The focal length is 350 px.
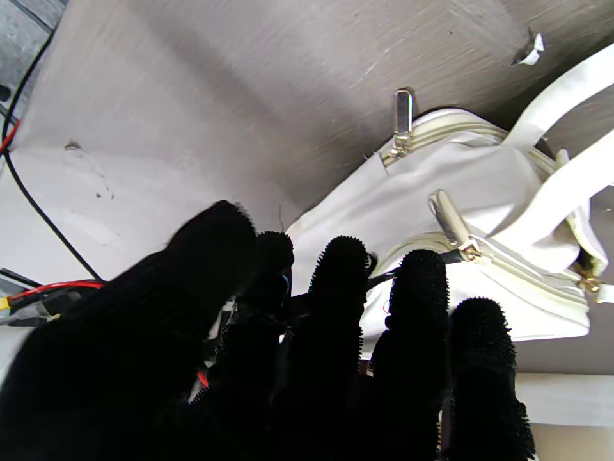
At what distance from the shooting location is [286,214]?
0.367 meters

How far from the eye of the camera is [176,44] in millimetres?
233

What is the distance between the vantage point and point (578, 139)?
221 mm

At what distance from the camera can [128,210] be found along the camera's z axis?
44.9cm

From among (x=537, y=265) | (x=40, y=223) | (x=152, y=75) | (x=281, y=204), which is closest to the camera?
(x=537, y=265)

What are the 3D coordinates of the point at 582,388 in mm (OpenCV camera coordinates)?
(380, 219, 483)

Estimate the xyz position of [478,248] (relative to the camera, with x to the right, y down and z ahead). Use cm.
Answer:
(9.1, 1.0, 18.9)

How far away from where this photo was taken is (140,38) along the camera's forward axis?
235mm

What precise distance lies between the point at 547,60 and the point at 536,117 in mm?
29

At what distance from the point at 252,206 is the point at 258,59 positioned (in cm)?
16.8

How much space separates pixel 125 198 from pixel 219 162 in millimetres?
173

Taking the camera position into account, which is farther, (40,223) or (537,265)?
(40,223)

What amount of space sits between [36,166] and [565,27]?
0.509 metres

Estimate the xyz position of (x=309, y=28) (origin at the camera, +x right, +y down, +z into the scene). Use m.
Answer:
(0.001, -0.115, 0.205)

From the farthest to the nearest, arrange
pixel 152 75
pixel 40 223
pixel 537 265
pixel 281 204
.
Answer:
pixel 40 223, pixel 281 204, pixel 152 75, pixel 537 265

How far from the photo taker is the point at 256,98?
0.833ft

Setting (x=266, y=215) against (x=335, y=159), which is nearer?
(x=335, y=159)

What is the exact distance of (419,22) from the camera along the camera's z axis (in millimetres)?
189

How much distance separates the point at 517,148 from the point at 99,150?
36.5cm

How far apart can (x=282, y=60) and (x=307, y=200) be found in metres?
0.139

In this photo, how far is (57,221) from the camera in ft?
1.782

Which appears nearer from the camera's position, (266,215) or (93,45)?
(93,45)

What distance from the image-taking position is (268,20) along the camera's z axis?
0.206m
